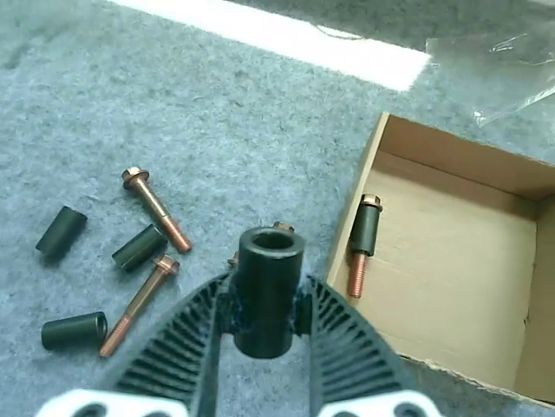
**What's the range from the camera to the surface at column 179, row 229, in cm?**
Its depth is about 28.4cm.

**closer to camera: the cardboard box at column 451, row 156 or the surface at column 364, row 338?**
The surface at column 364, row 338.

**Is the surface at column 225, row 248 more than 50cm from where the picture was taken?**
No.

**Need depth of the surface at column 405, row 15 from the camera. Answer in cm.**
Depth: 37.7cm.

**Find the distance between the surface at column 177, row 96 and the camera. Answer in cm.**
Roughly 33.1cm from the viewpoint.

